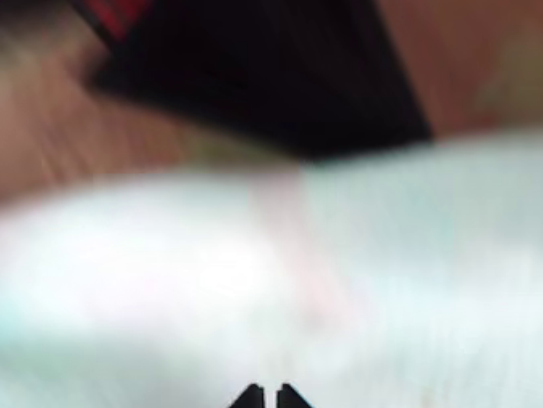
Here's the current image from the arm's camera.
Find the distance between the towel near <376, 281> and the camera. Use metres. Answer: ~0.190 metres.
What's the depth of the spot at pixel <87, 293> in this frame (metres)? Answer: ~0.224 metres.
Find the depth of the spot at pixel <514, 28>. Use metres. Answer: ~0.223 metres.
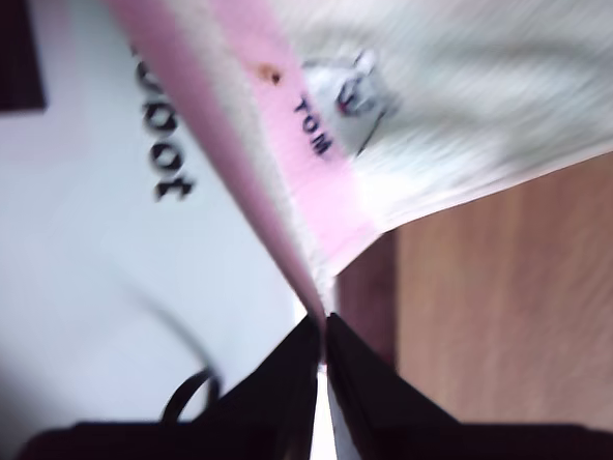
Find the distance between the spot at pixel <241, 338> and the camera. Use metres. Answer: ~0.242 metres.
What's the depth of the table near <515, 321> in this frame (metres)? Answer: ~0.203 metres.
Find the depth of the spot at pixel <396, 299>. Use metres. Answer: ~0.213 metres.
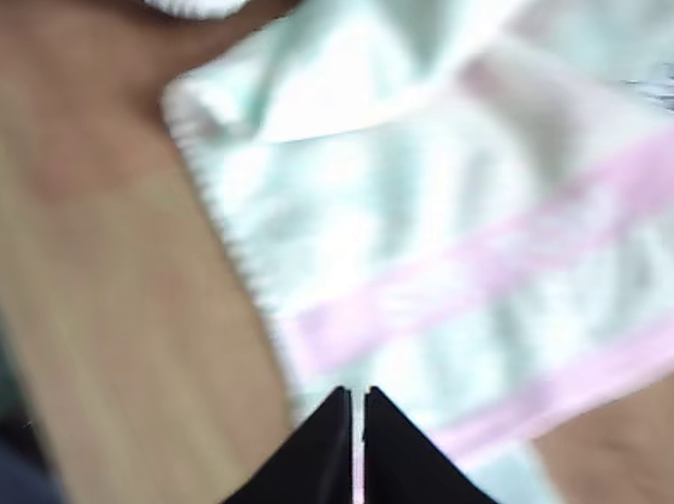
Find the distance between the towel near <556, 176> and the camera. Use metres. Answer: ~0.262 metres.
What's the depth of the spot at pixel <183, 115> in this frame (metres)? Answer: ~0.295 metres.
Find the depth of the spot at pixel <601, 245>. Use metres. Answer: ~0.249 metres.
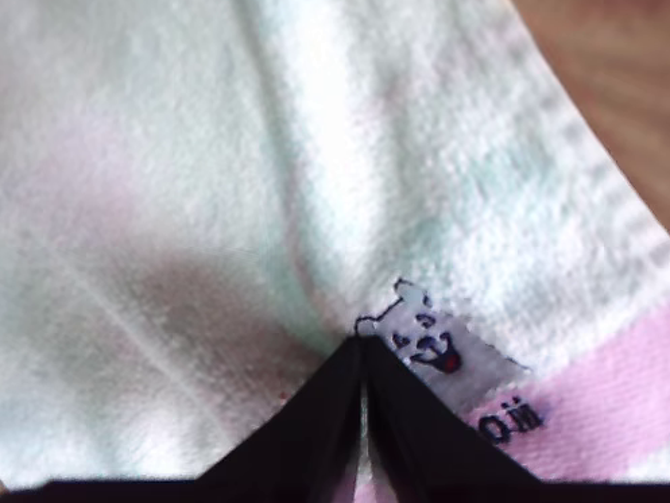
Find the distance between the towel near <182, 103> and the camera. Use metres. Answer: ~0.128 metres.
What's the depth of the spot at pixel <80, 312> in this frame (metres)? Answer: ~0.162 metres.
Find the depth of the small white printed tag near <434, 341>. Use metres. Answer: ~0.120 metres.
